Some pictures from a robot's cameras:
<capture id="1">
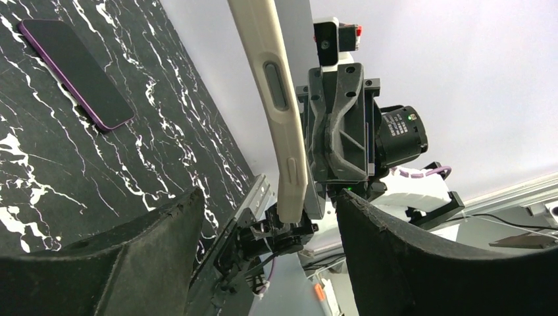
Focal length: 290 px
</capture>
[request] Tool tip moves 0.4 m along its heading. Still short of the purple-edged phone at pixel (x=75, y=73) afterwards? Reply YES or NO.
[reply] NO
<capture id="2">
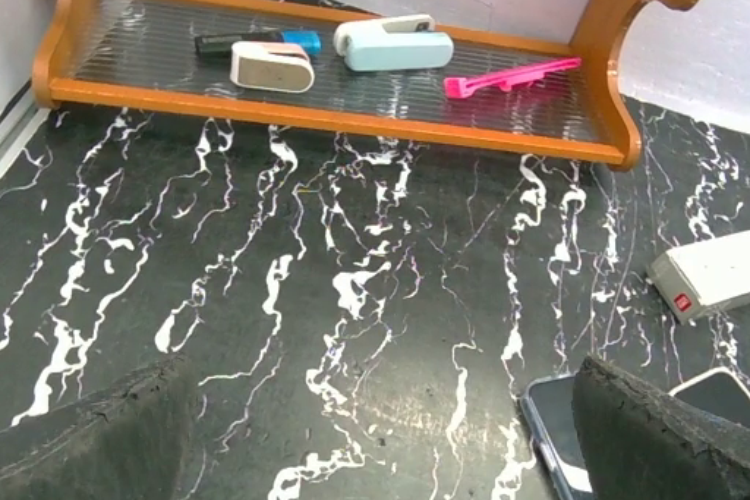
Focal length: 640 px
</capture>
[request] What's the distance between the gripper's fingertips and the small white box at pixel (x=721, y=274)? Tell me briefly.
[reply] Estimated at 0.449 m.
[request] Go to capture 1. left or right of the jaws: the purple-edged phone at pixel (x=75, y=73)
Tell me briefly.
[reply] Looks like left.
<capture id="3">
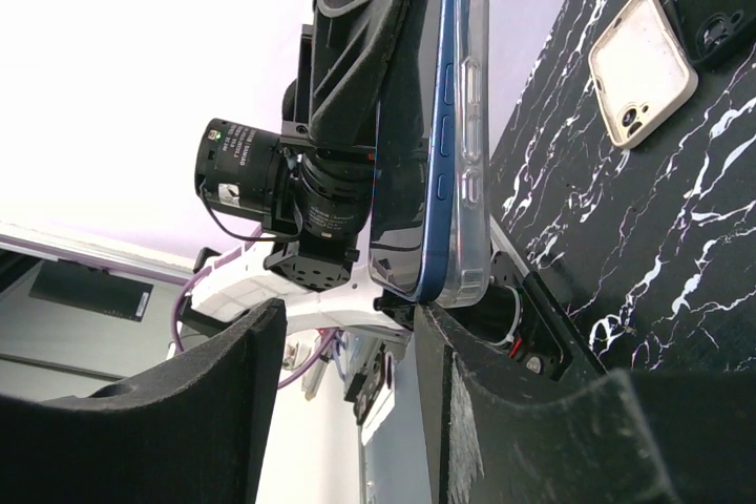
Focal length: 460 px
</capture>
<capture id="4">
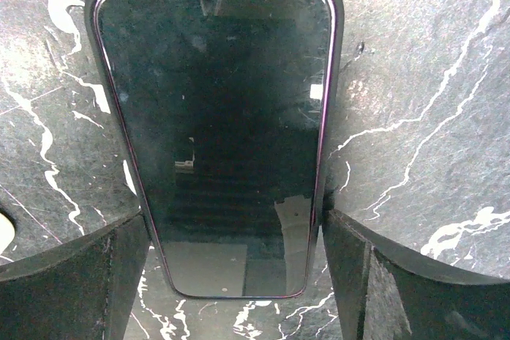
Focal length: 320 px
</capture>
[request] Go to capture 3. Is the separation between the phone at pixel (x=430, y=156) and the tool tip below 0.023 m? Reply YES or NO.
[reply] NO
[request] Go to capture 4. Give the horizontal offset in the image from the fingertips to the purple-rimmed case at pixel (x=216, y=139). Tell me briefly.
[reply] For the purple-rimmed case at pixel (x=216, y=139): 0.005 m left.
